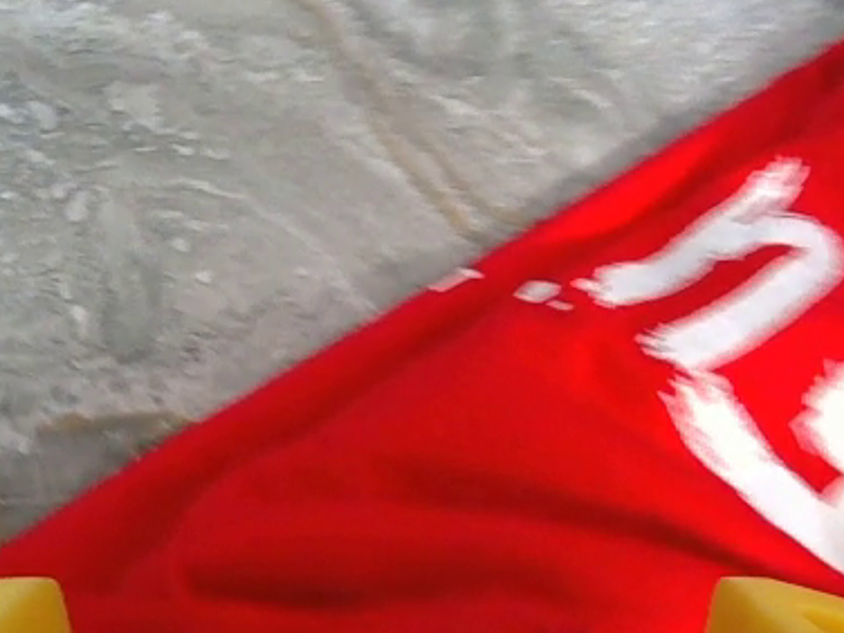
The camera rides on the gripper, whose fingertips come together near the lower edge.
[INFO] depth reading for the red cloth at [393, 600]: 5 inches
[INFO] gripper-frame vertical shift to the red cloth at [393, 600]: 1 inch down
